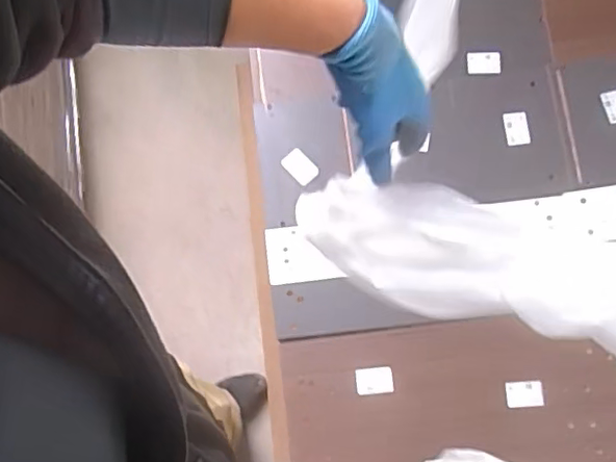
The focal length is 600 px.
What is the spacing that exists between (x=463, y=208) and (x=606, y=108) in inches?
31.67

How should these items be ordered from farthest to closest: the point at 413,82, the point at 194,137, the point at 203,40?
the point at 194,137 > the point at 413,82 > the point at 203,40

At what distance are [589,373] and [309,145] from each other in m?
0.64

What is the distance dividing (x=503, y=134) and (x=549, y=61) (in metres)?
0.17

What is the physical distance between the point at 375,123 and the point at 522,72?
82.9 cm

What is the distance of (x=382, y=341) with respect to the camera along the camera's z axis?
1011 millimetres

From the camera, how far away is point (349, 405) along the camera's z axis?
1000 mm

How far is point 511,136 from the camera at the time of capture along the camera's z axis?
3.767ft

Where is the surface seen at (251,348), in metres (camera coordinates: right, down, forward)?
(-0.133, 0.283, 1.404)

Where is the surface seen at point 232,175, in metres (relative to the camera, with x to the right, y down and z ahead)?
(-0.187, -0.129, 1.568)

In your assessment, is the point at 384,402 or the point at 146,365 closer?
the point at 146,365

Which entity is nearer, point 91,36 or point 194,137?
point 91,36

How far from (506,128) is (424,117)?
0.69m

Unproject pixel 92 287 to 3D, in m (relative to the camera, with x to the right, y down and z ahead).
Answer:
(-0.091, 0.025, 0.256)

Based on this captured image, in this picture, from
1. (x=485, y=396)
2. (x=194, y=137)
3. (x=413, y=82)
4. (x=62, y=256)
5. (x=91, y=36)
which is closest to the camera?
(x=62, y=256)

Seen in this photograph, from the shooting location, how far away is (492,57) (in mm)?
1203

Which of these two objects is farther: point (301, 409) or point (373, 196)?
point (301, 409)

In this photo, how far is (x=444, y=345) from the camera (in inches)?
39.12

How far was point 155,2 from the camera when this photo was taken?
416 mm

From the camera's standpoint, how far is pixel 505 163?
1147 mm

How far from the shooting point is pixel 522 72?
1.19 meters

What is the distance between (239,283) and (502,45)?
758mm

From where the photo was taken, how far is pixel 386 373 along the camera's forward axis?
99.8cm
